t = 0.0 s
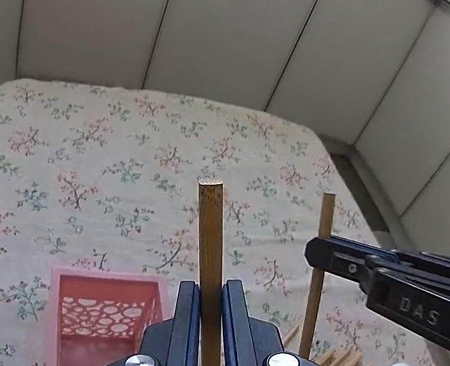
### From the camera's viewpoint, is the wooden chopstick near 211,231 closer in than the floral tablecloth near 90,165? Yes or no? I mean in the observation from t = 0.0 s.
yes

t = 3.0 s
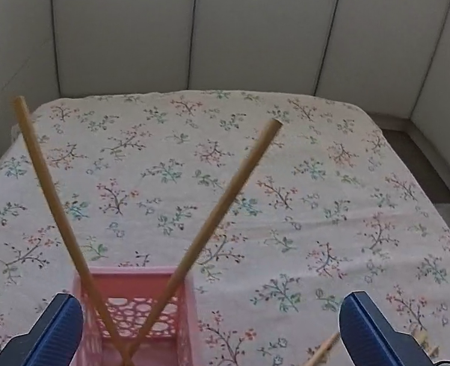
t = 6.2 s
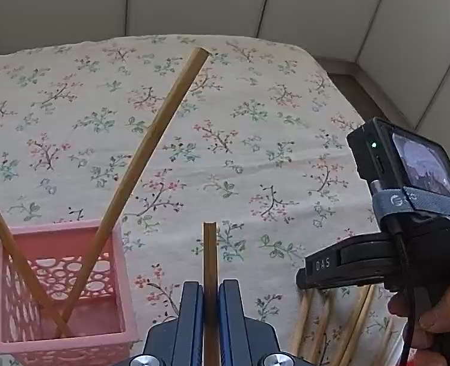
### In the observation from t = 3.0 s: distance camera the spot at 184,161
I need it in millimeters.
489

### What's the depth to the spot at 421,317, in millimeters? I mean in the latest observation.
181

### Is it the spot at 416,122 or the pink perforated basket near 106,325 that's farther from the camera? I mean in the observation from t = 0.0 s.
spot at 416,122

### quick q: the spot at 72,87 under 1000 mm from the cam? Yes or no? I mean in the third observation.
yes

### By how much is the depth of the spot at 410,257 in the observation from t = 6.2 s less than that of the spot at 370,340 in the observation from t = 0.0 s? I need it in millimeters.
217

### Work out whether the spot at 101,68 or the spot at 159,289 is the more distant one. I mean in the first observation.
spot at 101,68

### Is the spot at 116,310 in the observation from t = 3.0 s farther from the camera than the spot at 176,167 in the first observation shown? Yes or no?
no

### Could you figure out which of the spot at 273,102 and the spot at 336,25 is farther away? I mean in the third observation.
spot at 336,25

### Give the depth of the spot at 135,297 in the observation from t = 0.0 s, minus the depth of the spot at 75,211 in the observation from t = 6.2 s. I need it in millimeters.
-85

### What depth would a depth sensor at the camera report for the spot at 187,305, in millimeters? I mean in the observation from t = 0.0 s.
107

